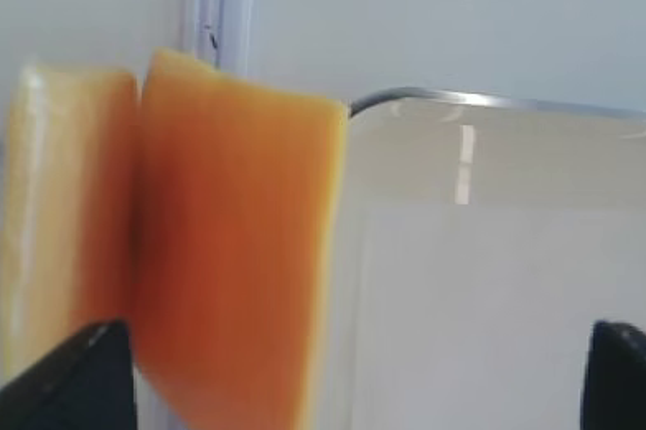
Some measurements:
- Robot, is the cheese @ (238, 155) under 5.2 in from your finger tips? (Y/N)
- Y
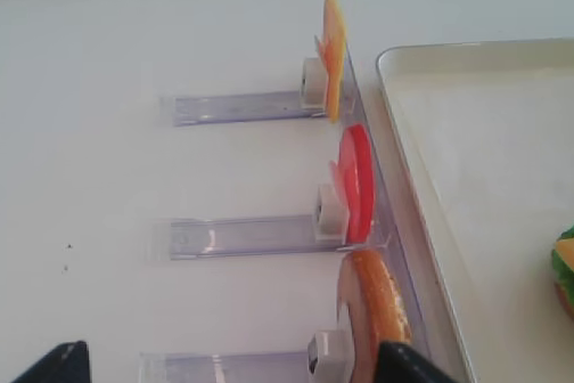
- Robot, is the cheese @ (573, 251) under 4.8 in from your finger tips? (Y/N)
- N
